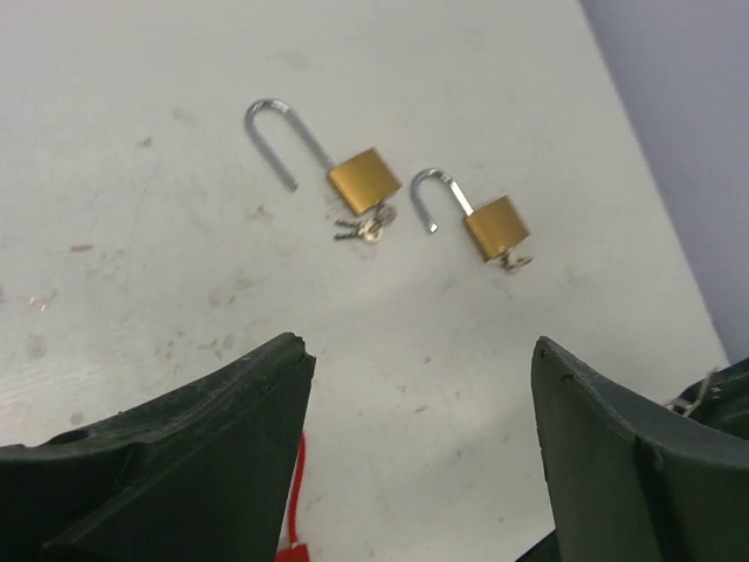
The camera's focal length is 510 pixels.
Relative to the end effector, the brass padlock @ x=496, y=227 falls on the right.
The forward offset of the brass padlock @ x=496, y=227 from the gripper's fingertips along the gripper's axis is 29.8 cm.
